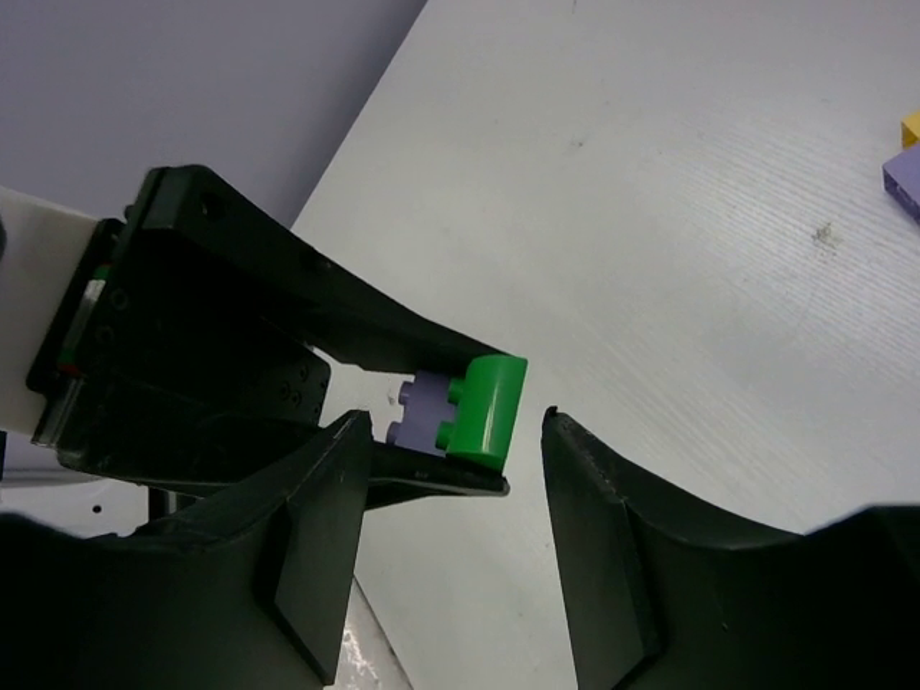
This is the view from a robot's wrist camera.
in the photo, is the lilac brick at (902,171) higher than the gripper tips Yep.
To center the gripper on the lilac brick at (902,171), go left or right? Right.
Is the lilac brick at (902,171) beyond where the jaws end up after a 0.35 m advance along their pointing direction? Nope.
